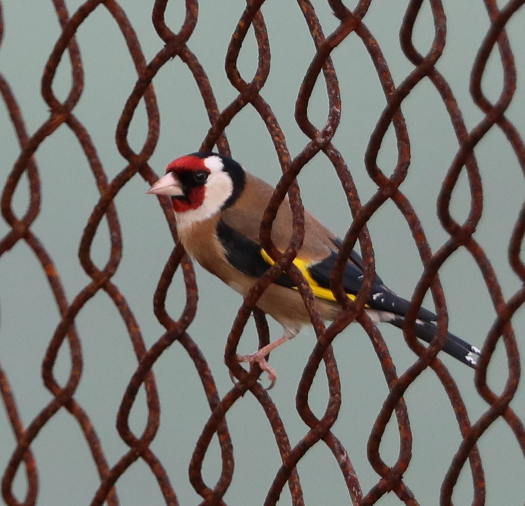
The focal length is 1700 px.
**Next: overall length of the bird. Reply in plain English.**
I'd put the bird at 11.8 centimetres.

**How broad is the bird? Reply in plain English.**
5.2 centimetres or so.

